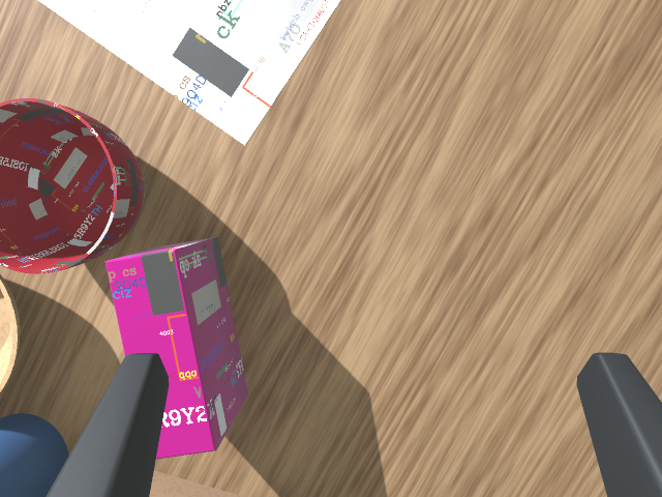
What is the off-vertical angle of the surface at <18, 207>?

16 degrees

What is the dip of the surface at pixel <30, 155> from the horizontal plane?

72 degrees

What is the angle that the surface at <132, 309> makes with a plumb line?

90 degrees

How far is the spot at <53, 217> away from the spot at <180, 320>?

134 millimeters

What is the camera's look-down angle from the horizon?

83 degrees

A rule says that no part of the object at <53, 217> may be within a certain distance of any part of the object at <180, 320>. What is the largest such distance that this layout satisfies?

11 millimeters

